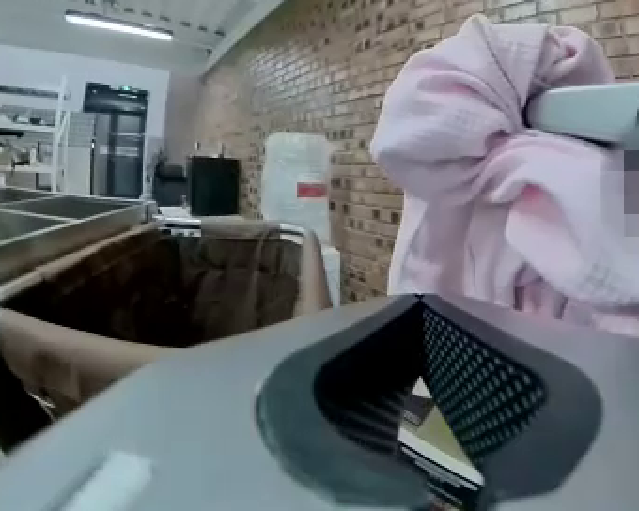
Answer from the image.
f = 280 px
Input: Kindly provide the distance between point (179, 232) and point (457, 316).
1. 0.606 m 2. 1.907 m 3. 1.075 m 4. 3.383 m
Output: 1
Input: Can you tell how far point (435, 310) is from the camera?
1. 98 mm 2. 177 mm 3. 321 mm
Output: 1
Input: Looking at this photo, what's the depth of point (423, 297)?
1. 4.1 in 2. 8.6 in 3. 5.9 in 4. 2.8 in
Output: 1
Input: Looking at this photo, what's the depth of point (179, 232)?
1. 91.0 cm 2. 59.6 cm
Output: 2
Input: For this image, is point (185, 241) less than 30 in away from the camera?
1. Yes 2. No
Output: 1
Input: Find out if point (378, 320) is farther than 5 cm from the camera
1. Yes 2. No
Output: 1
